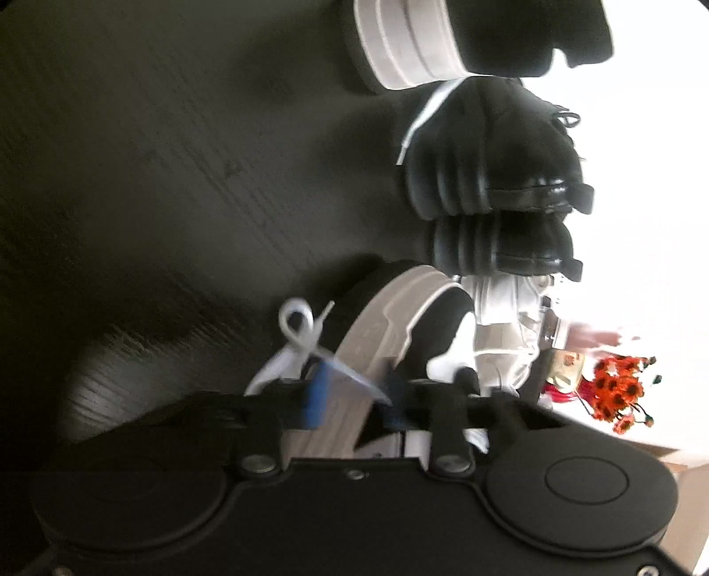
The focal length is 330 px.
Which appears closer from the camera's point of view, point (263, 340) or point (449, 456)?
point (449, 456)

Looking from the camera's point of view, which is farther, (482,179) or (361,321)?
(482,179)

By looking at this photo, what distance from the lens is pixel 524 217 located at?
277 millimetres

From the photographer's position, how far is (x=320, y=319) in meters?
0.200

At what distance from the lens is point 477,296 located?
0.373 m

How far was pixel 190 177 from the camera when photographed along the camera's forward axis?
117mm

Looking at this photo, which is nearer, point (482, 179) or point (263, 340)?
point (263, 340)

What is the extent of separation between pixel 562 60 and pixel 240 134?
175mm

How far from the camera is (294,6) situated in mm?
129

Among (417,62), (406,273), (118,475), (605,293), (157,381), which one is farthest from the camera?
(605,293)

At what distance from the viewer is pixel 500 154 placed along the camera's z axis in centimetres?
21.6

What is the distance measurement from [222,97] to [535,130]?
217 millimetres

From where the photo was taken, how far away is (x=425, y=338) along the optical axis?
0.611 ft

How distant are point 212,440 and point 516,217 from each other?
0.990ft

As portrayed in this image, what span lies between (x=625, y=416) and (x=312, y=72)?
872 millimetres

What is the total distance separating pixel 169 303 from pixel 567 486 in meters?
0.142

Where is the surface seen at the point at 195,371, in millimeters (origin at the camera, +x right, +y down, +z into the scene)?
(-72, 38, 135)

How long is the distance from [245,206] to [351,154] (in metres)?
0.086

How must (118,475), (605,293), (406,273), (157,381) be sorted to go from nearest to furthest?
1. (118,475)
2. (157,381)
3. (406,273)
4. (605,293)

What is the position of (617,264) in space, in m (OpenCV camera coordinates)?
(0.512, -0.044, 0.493)

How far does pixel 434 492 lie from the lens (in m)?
0.052

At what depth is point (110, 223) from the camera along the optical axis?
9.3 centimetres

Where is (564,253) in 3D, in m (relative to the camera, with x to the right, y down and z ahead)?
(0.196, -0.031, 0.262)
